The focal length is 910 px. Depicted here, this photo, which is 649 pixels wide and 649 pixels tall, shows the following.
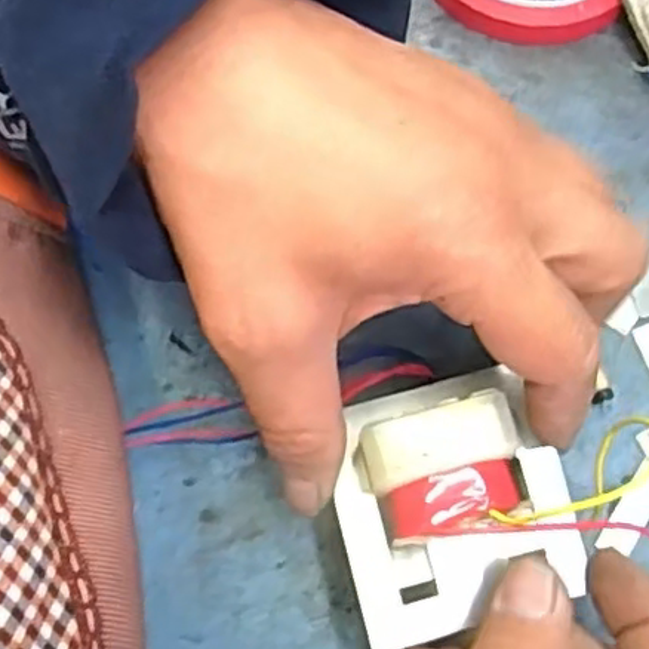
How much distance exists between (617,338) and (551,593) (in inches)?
4.76

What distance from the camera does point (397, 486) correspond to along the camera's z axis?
24.9 centimetres

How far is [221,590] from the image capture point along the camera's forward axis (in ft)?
0.980

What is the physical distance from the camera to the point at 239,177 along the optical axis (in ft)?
0.718

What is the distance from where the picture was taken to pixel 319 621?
29.3cm

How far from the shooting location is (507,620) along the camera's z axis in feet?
0.737

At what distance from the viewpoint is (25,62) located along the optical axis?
22.3 centimetres

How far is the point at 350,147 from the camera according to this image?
21.9 centimetres

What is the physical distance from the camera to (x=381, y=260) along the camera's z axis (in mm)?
218

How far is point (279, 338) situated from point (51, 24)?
87 millimetres

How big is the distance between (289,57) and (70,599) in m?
0.136

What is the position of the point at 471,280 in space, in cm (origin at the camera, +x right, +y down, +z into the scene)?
(3.6, -1.0, 21.6)

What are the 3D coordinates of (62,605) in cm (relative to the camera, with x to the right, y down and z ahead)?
(-5.5, 6.1, 19.9)

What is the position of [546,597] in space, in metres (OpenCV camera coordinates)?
(0.057, 0.070, 0.224)

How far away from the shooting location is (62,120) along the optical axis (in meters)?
0.216

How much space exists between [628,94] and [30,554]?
0.275 meters
